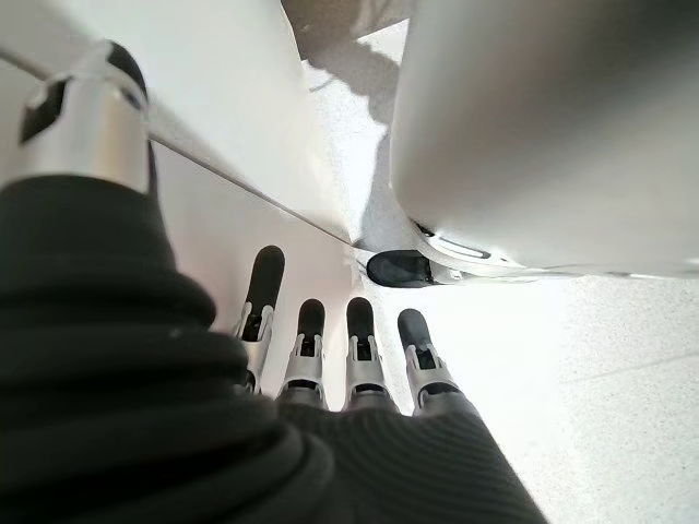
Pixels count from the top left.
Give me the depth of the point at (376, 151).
The point at (376, 151) sits 25.4 in from the camera.

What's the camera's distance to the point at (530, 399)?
The z-distance from the camera to the point at (530, 399) is 22.0 in.

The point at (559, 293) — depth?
The depth of the point at (559, 293) is 22.0 in.

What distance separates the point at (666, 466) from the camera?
Along the camera's viewing axis, the point at (666, 466) is 20.2 in out.

